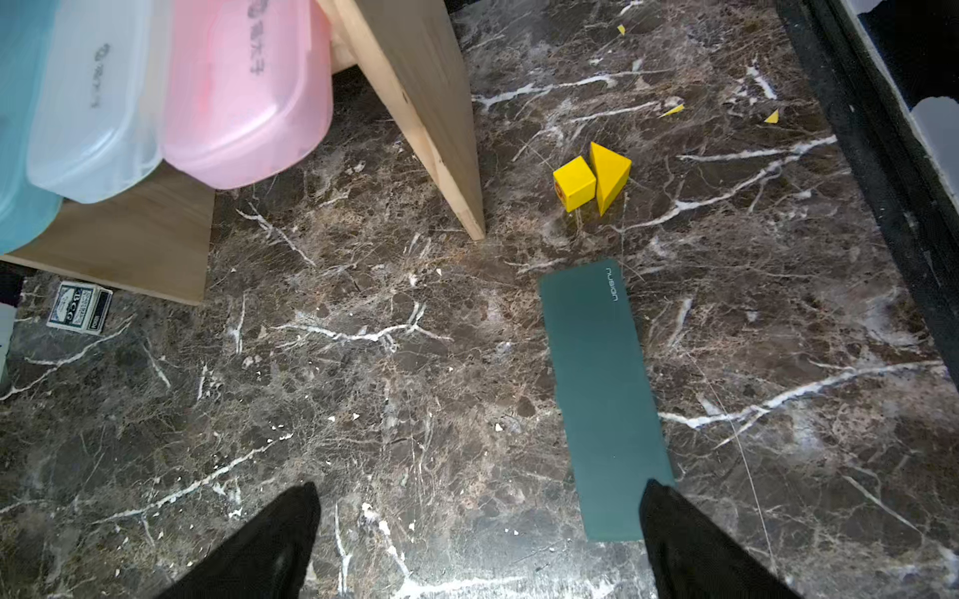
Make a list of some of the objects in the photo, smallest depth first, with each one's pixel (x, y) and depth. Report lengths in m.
- pink plastic container: [249, 97]; 0.131 m
- clear white plastic container: [95, 132]; 0.156 m
- dark green rectangular box: [606, 403]; 0.262 m
- yellow triangular block: [612, 170]; 0.295 m
- yellow cube block: [575, 184]; 0.303 m
- wooden shelf: [152, 238]; 0.396 m

